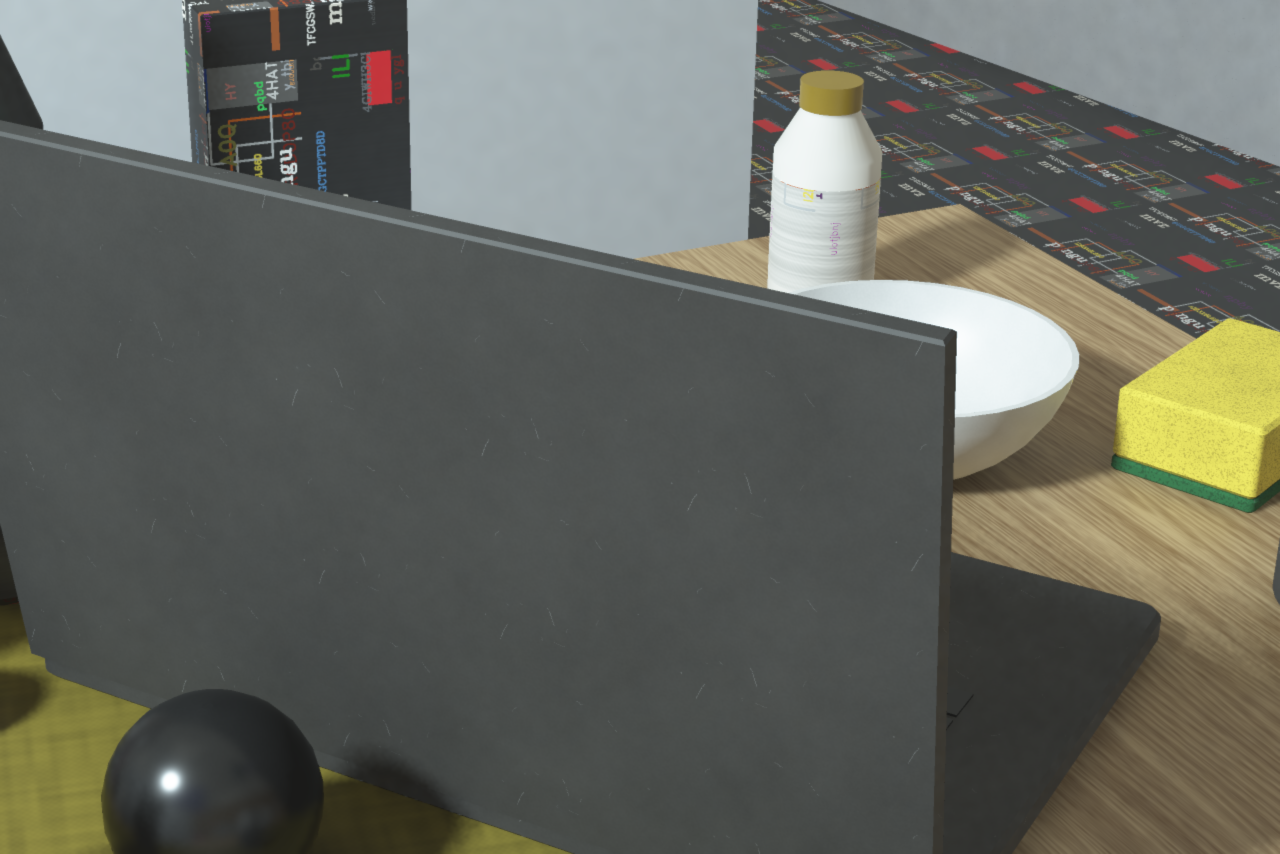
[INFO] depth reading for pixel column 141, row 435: 75.4 cm
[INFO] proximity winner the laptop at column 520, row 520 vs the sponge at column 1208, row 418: The laptop
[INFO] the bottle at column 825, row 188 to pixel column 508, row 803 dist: 45.5 cm
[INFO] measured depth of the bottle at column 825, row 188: 112.8 cm
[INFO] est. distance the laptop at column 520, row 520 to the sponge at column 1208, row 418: 39.9 cm
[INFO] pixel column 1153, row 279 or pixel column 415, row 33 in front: Pixel column 415, row 33
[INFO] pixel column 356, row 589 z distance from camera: 74.2 cm
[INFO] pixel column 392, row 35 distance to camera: 107.7 cm
